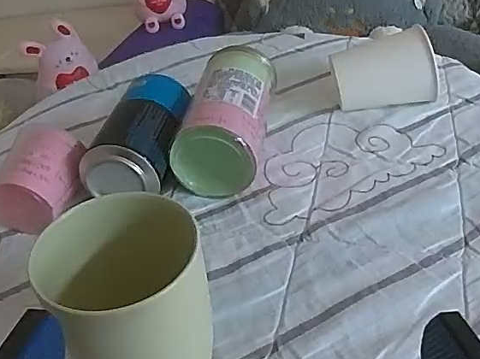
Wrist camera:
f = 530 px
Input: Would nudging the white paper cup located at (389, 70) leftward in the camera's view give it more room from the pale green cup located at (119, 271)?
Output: No
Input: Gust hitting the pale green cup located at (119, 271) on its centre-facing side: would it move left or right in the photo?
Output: Left
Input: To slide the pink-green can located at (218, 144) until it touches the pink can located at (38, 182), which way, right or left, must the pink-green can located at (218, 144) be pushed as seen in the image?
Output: Left
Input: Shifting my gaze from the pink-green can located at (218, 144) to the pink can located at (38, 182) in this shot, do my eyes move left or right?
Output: Left
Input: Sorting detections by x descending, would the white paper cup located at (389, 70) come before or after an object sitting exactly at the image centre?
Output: Before
